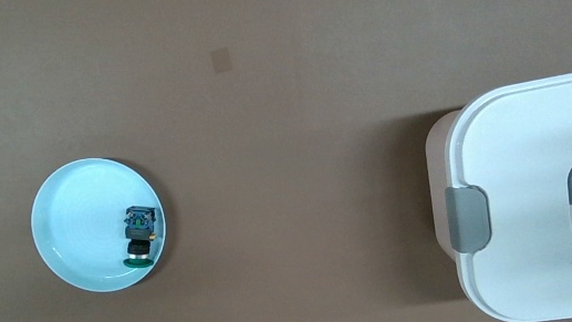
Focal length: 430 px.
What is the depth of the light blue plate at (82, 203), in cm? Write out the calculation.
Real size ≈ 18.6 cm
Edge pixels: (50, 176), (147, 273)
Size in pixels = √((147 - 50)² + (273 - 176)²) = 137 px
Depth = focal length · real size / size in pixels = 430 · 18.6 / 137 = 58.4 cm
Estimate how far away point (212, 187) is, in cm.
58.0
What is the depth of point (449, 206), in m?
0.41
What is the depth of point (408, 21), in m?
0.54
